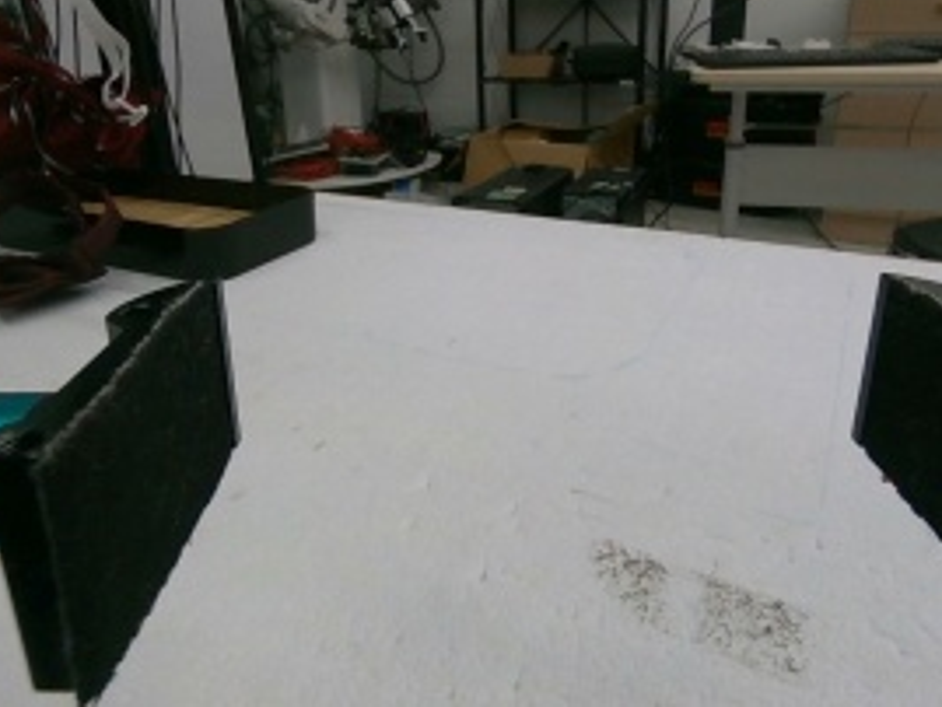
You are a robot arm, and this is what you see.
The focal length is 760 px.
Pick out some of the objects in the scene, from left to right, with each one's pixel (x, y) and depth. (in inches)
white desk: [334, 183], 117.2 in
cardboard box: [499, 148], 111.6 in
cardboard box: [513, 64], 121.4 in
black keyboard: [842, 54], 55.7 in

